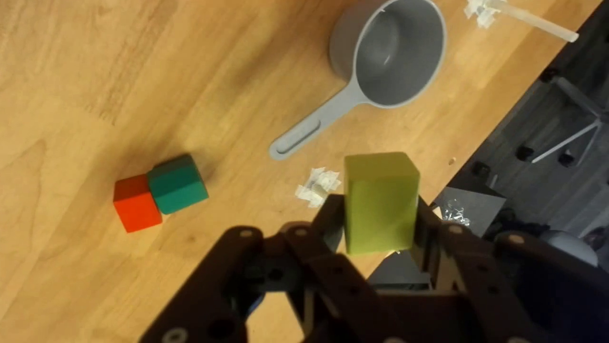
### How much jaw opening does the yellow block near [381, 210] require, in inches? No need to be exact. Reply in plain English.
Width-wise, the yellow block near [381, 210] comes in at 1 in.

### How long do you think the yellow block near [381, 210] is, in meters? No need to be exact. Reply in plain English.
The estimate for the length of the yellow block near [381, 210] is 0.04 m.

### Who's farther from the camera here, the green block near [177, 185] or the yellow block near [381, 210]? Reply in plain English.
Of the green block near [177, 185] and the yellow block near [381, 210], the one sitting further away is the green block.

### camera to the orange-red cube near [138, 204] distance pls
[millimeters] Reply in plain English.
From where the picture was taken, the orange-red cube near [138, 204] is about 272 mm away.

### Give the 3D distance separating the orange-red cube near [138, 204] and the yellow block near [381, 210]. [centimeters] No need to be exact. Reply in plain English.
The orange-red cube near [138, 204] and the yellow block near [381, 210] sit about 21 cm from each other.

